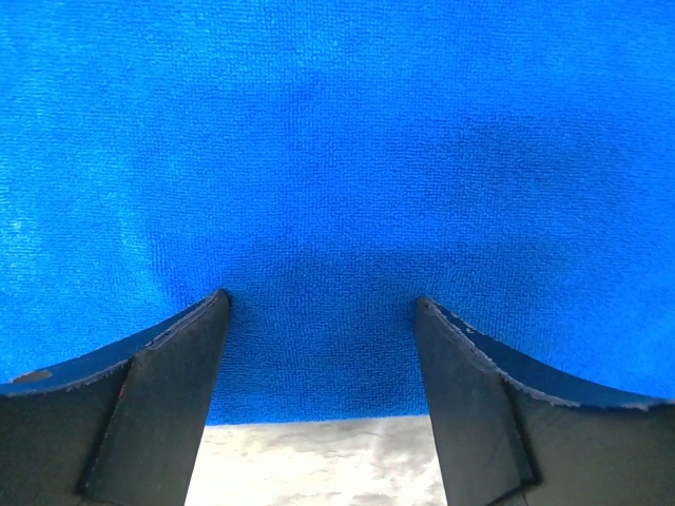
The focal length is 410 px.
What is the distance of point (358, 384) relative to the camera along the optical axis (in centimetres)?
15.8

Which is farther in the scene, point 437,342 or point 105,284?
point 105,284

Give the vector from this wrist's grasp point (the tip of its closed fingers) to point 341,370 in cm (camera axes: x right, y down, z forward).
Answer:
(0.8, 2.6, 0.6)

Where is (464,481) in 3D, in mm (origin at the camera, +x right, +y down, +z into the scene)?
(29, 51, 93)

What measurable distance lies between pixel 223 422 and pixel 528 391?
0.426 feet

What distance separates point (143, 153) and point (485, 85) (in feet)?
0.361

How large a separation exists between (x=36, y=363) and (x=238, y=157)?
107 mm

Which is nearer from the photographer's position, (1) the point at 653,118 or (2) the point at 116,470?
(2) the point at 116,470

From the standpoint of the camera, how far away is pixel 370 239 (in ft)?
0.463

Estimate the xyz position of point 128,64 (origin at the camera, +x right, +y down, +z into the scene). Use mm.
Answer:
(-63, -57, 123)

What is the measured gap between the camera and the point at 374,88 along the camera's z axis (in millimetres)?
128

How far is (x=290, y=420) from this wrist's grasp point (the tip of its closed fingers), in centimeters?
5.1

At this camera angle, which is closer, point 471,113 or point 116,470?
point 116,470

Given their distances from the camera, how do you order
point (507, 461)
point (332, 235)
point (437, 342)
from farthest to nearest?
point (332, 235)
point (437, 342)
point (507, 461)

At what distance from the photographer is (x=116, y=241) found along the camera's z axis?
0.451 feet

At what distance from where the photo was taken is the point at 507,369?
0.083 meters

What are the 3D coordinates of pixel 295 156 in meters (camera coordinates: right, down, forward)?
(-0.013, -0.032, 0.133)

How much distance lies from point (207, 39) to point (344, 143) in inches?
2.01

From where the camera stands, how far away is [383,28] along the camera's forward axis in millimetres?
123

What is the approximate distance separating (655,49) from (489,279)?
0.089m

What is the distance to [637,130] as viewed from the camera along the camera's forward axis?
0.136 m

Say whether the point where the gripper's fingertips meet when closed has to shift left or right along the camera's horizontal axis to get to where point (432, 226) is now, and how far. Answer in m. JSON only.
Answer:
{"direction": "right", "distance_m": 0.039}

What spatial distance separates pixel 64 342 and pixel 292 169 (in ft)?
0.338

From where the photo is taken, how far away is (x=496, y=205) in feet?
0.459

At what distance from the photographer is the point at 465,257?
0.145 metres

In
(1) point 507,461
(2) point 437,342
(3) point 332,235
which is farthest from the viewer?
(3) point 332,235

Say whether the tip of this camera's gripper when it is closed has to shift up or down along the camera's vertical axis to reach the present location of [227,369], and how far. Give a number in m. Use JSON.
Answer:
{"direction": "down", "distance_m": 0.025}
